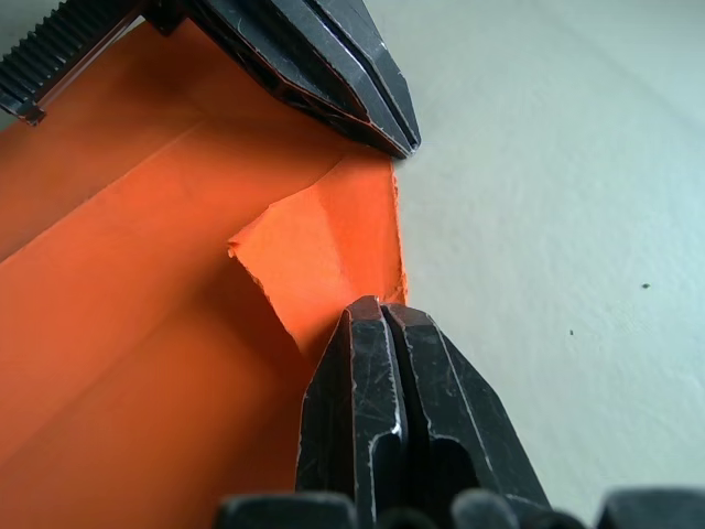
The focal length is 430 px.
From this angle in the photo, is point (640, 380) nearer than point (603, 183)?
Yes

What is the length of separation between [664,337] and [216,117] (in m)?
0.131

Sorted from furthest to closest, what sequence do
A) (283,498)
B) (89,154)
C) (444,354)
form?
(89,154), (444,354), (283,498)

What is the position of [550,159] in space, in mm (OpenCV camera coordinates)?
(56, -29, 122)

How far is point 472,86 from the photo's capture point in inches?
5.30

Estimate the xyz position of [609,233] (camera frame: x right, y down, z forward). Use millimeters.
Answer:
(66, -7, 109)

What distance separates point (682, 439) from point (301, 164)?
11.1 centimetres

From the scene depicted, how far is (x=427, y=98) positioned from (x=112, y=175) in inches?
3.73

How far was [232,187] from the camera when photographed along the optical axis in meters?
0.121

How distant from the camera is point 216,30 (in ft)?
0.348

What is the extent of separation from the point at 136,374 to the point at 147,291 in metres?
0.020

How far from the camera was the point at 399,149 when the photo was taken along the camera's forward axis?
119mm

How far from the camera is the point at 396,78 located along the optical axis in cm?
11.2

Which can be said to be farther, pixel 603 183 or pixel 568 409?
pixel 603 183

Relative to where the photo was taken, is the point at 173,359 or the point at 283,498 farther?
the point at 173,359

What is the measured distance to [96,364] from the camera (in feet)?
0.324

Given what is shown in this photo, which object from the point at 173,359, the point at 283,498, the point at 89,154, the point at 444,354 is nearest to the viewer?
the point at 283,498

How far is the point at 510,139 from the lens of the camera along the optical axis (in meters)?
0.125

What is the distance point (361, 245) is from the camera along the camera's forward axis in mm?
113

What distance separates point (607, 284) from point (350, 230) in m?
0.065

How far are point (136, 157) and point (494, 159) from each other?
0.102 m

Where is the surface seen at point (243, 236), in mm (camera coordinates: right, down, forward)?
(-27, -6, 106)

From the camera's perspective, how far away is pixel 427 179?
0.121 m
